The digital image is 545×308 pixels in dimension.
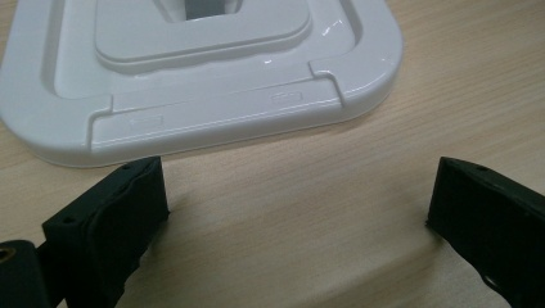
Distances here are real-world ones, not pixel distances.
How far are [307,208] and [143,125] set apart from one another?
6.8 centimetres

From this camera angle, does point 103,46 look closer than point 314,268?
No

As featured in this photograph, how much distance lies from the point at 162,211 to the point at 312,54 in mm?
89

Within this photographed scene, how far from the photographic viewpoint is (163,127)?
10.3cm

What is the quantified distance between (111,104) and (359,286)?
0.110 metres

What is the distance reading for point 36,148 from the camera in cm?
10.1

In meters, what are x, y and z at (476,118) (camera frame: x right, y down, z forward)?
(0.085, -0.015, 0.116)

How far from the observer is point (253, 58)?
12.2cm

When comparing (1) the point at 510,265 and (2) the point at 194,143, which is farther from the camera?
(2) the point at 194,143

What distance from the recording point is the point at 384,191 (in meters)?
0.102

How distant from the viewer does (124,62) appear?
0.117 metres

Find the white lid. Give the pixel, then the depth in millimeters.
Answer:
(193, 82), 115 millimeters

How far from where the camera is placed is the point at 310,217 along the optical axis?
3.86 inches

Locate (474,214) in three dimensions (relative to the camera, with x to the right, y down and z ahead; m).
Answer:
(0.049, 0.015, 0.067)

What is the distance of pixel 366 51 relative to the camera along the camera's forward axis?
115 mm

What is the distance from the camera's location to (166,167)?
0.107 meters

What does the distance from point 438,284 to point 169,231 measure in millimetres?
90

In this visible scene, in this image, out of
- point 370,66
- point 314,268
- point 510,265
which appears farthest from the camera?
point 370,66
